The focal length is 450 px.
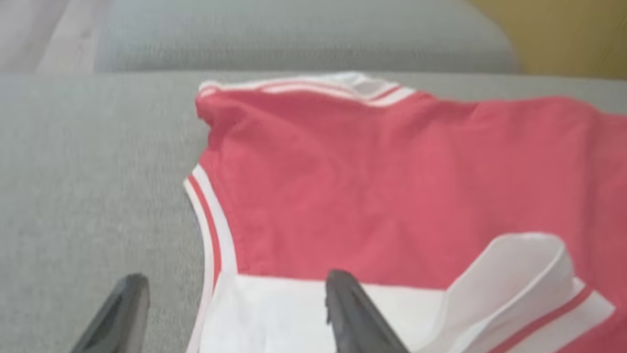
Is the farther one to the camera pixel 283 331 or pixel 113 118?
pixel 113 118

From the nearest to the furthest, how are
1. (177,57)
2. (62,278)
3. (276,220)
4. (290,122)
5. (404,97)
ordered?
(62,278), (276,220), (290,122), (404,97), (177,57)

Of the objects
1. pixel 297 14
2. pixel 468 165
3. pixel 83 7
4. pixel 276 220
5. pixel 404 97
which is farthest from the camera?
pixel 83 7

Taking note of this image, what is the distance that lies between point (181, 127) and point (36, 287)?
0.148m

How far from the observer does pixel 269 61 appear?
55.3 cm

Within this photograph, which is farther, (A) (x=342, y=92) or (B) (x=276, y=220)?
(A) (x=342, y=92)

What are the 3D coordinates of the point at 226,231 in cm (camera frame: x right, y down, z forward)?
(-4.1, 2.6, 21.1)

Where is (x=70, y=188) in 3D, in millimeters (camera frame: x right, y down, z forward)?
(-130, 5, 227)

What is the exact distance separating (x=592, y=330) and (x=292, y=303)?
10.9 cm

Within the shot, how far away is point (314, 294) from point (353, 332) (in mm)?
90

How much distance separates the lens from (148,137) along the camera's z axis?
27.9 centimetres

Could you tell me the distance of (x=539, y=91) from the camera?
1.395ft

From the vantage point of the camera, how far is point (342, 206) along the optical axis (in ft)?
0.702

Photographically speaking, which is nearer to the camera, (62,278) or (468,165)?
(62,278)

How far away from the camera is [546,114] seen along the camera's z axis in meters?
0.317

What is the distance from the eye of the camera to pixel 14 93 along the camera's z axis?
0.318 meters

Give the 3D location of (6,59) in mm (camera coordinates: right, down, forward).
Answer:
(-851, -338, 1183)

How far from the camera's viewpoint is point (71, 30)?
1.401 m

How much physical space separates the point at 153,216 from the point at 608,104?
0.384 m

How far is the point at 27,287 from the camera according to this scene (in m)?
0.171

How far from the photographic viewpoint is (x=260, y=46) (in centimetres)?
55.1

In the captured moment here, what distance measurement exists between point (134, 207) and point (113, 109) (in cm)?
11.5

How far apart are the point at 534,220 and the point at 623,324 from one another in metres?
0.073
